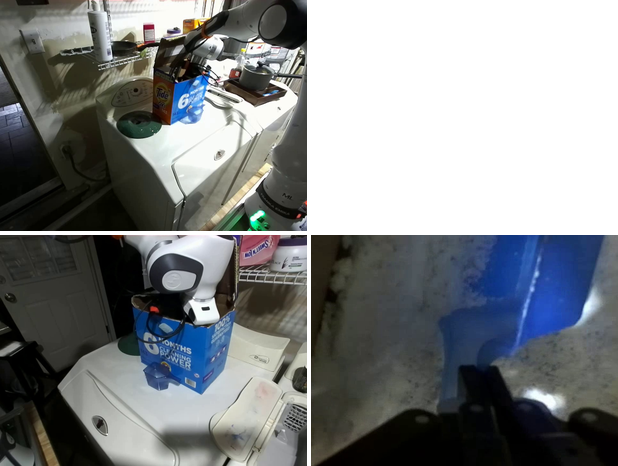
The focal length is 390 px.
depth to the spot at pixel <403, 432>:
0.112 m
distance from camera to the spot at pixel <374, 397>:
0.299 m
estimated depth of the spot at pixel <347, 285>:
0.284 m
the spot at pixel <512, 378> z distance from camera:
0.314 m
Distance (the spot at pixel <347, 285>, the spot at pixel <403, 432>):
0.200 m
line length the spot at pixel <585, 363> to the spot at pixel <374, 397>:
0.165 m
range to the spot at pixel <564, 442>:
0.106 m
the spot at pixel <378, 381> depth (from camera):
0.299 m
